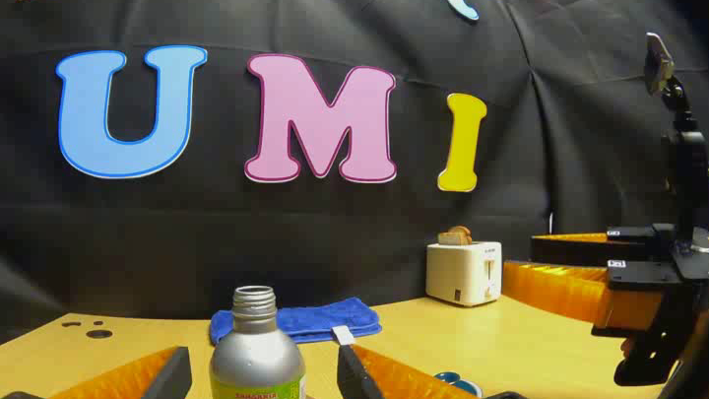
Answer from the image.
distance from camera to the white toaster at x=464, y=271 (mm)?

568 mm

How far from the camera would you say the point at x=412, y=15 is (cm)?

60.7 cm

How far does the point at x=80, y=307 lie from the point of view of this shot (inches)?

13.8 in

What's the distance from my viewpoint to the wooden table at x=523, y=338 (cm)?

37.1 cm

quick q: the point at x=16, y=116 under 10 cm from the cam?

No

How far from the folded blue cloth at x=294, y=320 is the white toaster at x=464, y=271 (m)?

0.327 m

